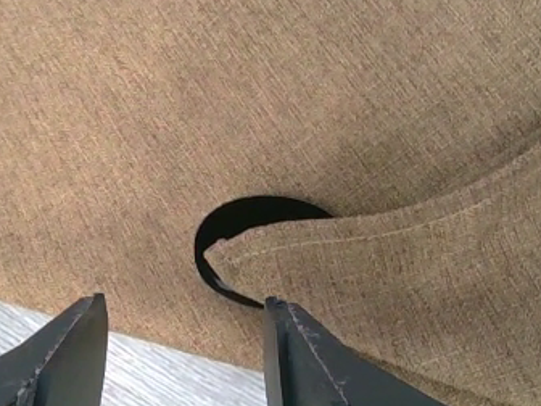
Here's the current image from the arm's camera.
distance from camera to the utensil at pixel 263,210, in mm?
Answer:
approx. 208 mm
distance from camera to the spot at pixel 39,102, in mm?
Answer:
approx. 253 mm
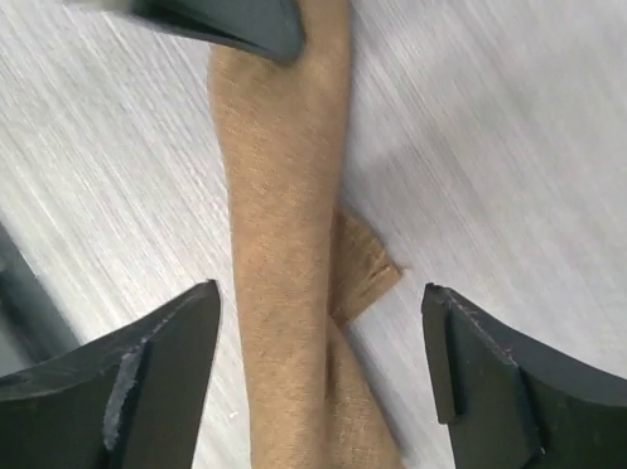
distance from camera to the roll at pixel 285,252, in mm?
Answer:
approx. 230 mm
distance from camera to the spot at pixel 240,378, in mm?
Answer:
approx. 278 mm
